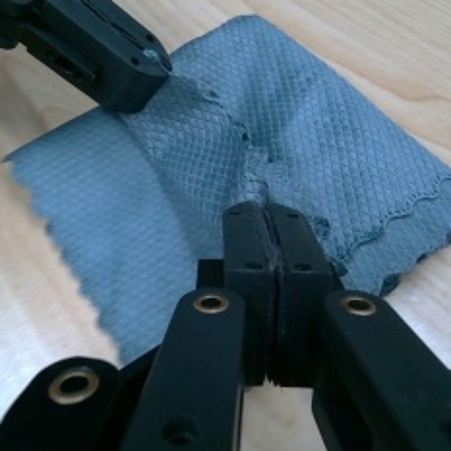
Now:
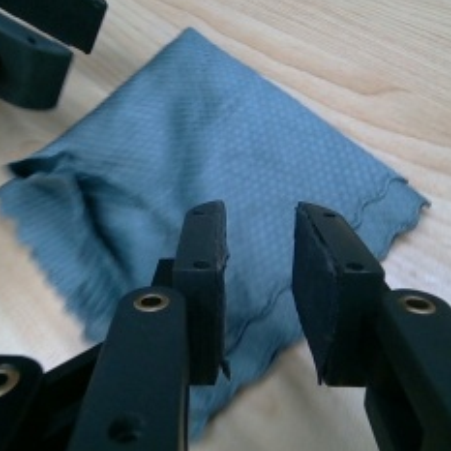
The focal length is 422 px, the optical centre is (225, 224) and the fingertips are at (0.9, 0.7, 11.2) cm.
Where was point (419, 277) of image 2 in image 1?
[450, 298]
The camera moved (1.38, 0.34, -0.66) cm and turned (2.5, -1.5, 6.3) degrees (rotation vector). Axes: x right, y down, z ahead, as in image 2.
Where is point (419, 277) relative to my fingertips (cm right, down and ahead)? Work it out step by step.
Match in image 1: (450, 298)
Lens distortion: small
Corrected for the turn = (450, 298) rotated by (-2.5, 1.5, -6.3) degrees = (474, 292)
Parallax in x = 474 - 419 = 55 px
Pixels from centre = 474 - 225 = 249 px
Depth = (focal length · move right - pixels from centre · move ahead) / parallax = (422 · 1.38 - 249 · (-0.66)) / 55 = (582.36 - (-164.34)) / 55 = 746.7 / 55 = 13.6 cm
Right of the camera = (x - centre x) · depth / focal length = (419 - 225) · 13.6 / 422 = 6.3 cm
Down from the camera = (y - centre y) · depth / focal length = (277 - 224) · 13.6 / 422 = 1.7 cm
Offset = (right, down, depth) - fingertips = (6.3, 1.7, 13.6) - (0.9, 0.7, 11.2) = (5.4, 1.0, 2.4) cm
Is that point where the fingertips would close? no
